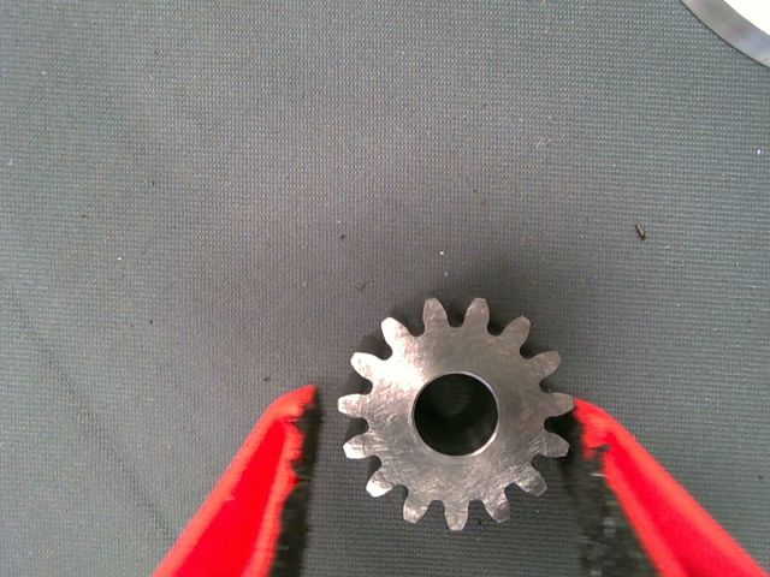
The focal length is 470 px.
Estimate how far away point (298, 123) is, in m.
0.10
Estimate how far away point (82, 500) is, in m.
0.11
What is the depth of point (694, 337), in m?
0.10
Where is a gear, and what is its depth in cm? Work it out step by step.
Pixel: (455, 480)
Endpoints: (344, 414), (562, 414)
Size in pixels = 562 - 344 = 218 px
Physical size ≈ 4.0 cm
Distance from the camera = focal length * physical size / size in pixels = 470 * 4.0 / 218 = 8.6 cm
